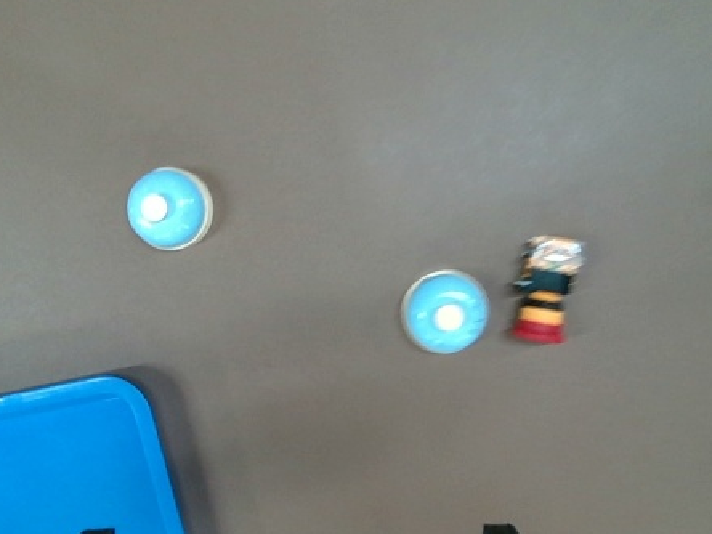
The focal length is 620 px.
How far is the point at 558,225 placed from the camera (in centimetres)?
47.4

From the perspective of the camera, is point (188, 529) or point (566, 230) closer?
point (566, 230)

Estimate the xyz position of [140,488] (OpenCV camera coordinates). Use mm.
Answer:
(-183, 188, 509)

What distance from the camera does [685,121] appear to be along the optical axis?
462mm

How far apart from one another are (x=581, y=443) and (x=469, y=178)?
22.5 cm

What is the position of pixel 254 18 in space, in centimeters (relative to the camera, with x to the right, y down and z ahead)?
(-7.7, -18.7, 47.9)

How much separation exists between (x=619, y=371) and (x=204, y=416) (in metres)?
0.333

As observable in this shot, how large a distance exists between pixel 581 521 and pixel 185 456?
0.329 m

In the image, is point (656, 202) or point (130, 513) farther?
point (130, 513)

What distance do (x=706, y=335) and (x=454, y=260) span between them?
0.651 ft

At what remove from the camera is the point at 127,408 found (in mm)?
503

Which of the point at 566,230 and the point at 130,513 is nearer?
the point at 566,230

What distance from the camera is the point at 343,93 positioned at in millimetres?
479

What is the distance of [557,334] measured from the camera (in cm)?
45.2

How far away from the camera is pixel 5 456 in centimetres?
51.6

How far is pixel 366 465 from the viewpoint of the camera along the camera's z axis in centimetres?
49.7

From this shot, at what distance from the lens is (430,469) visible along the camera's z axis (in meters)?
0.494

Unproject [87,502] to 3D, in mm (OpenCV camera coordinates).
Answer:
(-232, 203, 513)

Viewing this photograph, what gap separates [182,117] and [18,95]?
5.36 inches

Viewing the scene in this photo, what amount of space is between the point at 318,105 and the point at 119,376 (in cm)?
27.3

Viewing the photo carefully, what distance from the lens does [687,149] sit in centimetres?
46.3
